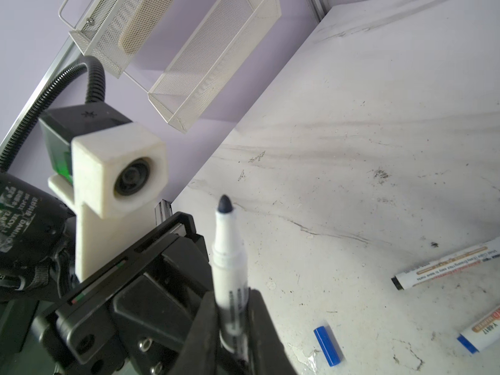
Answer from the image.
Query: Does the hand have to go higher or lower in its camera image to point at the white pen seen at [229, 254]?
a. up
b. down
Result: a. up
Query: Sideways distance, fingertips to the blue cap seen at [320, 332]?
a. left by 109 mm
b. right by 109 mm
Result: b. right by 109 mm
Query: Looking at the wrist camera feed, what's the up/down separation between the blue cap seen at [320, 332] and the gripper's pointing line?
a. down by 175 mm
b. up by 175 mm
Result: a. down by 175 mm
